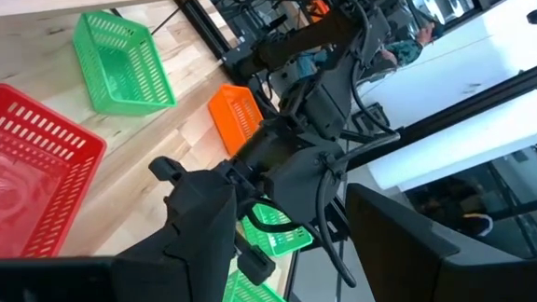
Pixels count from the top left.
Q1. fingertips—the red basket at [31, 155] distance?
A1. 342 mm.

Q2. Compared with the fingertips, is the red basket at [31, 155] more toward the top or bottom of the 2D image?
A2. Top.

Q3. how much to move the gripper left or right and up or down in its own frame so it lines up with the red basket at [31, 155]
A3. Left by 265 mm; down by 66 mm.

